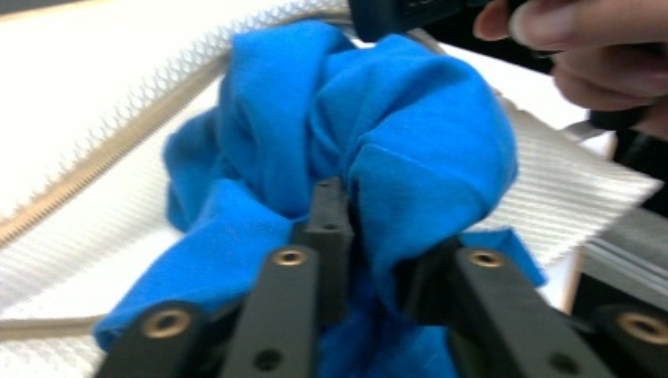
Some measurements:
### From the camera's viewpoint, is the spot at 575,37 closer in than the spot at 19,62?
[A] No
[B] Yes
B

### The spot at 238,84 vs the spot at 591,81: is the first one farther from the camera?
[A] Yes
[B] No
B

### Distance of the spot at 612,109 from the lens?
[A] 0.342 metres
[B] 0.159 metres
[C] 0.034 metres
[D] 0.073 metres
B

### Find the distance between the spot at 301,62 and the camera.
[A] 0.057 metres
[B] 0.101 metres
B

